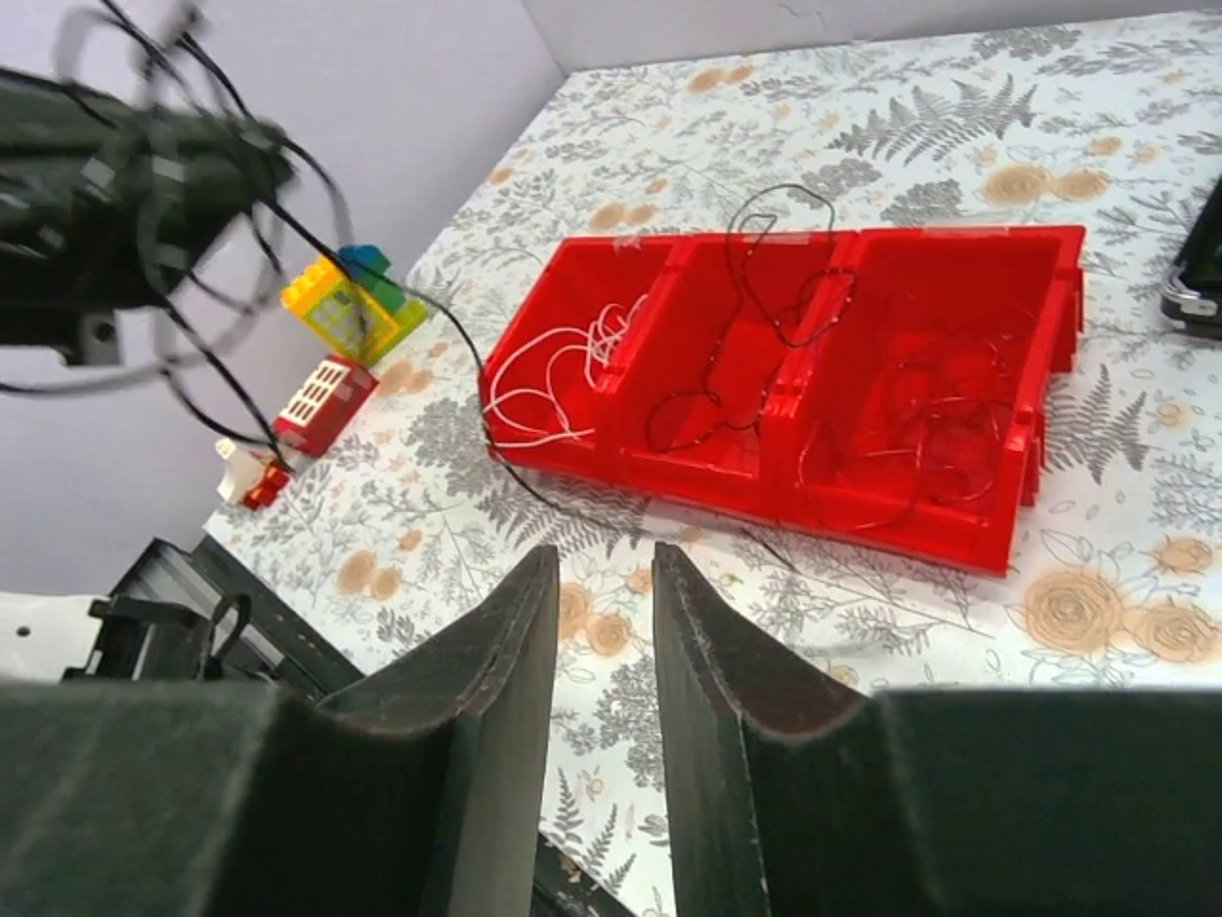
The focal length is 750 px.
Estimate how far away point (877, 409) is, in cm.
46.5
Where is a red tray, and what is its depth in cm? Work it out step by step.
Location: (884, 428)
Edges: (744, 517), (810, 234)
Size in pixels = √((810 − 744)² + (517 − 234)²) = 291 px
Real size ≈ 18.1 cm
Distance = focal length × real size / size in pixels = 750 × 18.1 / 291 = 46.6 cm
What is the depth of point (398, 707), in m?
0.070
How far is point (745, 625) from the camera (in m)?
0.100
